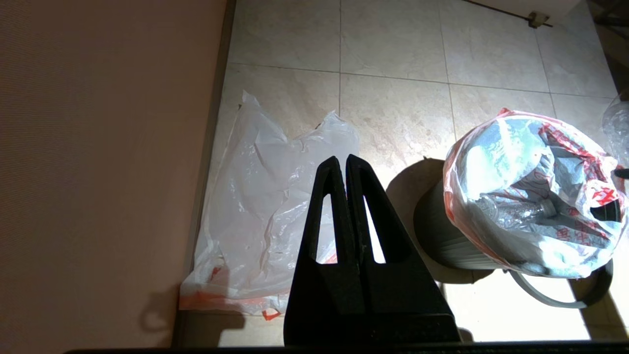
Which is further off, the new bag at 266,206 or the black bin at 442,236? The black bin
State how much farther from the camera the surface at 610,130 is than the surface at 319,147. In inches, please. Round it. ~10 inches
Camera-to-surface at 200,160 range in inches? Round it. ~24 inches
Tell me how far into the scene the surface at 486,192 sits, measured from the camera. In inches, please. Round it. ~18 inches
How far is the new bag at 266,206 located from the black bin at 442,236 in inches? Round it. ~14 inches
